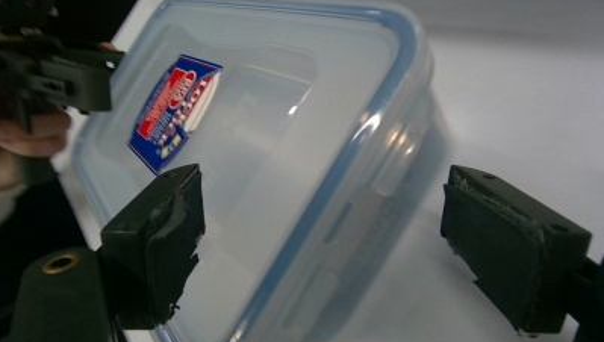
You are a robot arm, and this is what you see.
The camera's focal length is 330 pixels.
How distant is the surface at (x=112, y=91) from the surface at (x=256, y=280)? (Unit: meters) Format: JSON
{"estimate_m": 0.167}
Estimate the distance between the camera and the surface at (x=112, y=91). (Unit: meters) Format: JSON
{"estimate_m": 0.196}
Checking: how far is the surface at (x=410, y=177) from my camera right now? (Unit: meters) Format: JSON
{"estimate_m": 0.148}
